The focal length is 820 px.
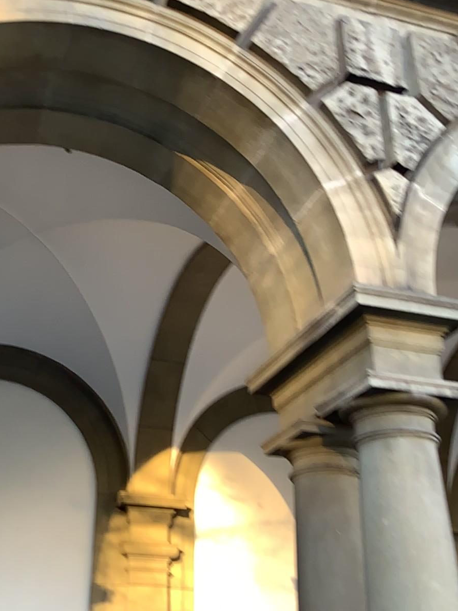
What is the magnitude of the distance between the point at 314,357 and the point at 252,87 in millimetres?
1428

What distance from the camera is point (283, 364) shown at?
179 inches

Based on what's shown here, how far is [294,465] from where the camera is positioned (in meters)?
4.32

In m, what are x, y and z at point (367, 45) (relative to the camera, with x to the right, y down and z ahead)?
(0.78, -1.46, 4.56)

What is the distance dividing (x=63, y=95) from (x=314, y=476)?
246 centimetres

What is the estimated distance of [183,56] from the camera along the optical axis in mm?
4152

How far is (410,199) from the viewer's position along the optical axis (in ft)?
13.9

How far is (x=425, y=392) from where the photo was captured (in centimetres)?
369

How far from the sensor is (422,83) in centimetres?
460

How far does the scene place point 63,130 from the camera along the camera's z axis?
15.6 feet

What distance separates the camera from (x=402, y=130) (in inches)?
174

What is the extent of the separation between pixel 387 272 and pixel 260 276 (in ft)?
3.20

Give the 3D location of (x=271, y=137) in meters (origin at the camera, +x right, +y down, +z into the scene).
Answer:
(0.22, -0.88, 4.26)

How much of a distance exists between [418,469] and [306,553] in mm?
866

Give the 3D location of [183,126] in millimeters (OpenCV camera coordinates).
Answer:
(-258, -1015, 4586)

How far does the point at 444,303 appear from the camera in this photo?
3868 mm
